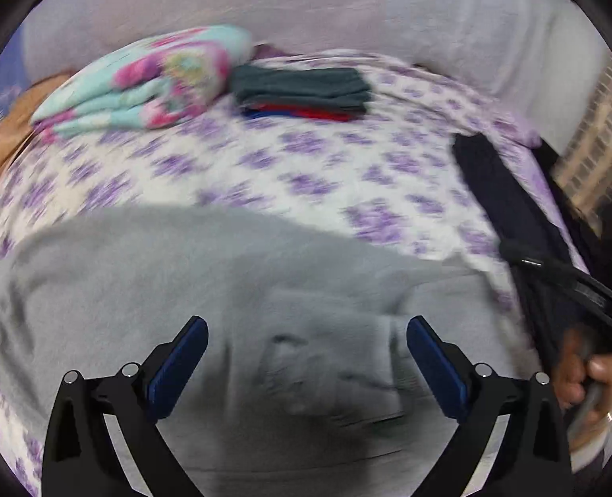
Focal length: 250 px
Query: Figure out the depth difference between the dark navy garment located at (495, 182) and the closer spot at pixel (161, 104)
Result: 8.1 cm.
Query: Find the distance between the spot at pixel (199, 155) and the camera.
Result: 26.5 cm.
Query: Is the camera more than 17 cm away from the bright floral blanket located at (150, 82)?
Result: Yes.
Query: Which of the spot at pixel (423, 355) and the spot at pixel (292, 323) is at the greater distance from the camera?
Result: The spot at pixel (292, 323).
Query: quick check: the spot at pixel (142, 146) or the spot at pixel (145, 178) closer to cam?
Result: The spot at pixel (145, 178).
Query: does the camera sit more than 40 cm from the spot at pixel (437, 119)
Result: Yes.
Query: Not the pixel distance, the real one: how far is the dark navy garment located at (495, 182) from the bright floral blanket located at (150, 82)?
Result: 61.2 cm.
